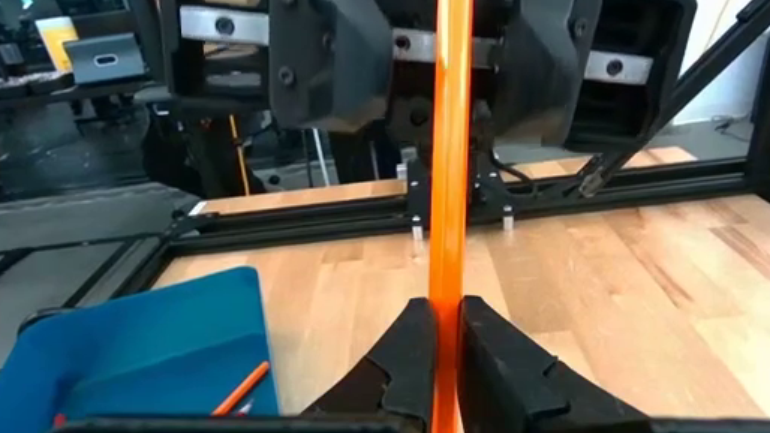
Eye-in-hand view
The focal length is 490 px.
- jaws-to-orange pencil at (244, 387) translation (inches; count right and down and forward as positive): (-5.2, 7.1, 8.4)
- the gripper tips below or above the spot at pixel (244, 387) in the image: above
